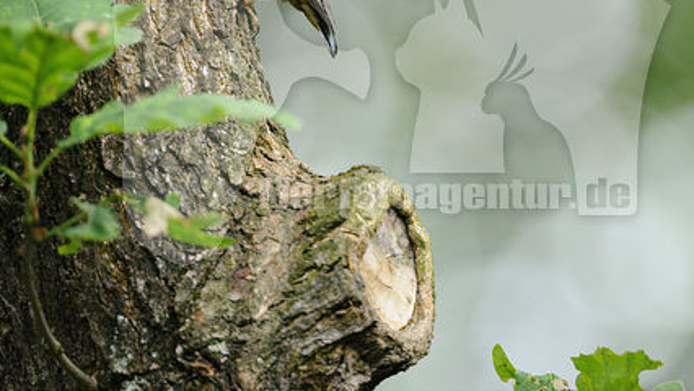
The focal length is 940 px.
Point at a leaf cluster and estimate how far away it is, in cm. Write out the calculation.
Location: (588, 375)
Opposite edges: (496, 372), (685, 386)
Apparent span = sqrt((685 - 496)**2 + (386 - 372)**2) = 190 px
Physical span ~ 10.6 cm
Distance = focal length * physical span / apparent span = 940 * 10.6 / 190 = 52.4 cm
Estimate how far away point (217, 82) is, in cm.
51.9
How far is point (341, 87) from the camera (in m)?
0.660
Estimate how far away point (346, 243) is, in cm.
47.8
